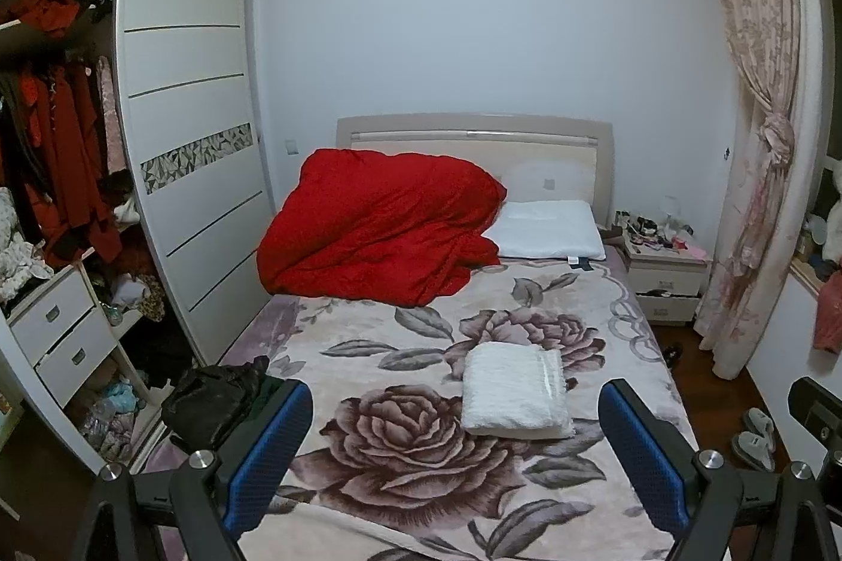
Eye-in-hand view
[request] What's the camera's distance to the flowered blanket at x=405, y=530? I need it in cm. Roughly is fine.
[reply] 60 cm
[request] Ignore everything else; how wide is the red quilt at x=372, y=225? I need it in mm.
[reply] 841 mm
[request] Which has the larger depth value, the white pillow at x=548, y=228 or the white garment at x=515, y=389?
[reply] the white pillow
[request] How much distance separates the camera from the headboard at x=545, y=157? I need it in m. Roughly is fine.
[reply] 1.72 m
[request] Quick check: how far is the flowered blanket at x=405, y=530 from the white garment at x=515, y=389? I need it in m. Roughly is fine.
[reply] 0.43 m
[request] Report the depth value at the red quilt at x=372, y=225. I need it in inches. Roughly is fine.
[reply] 52 in
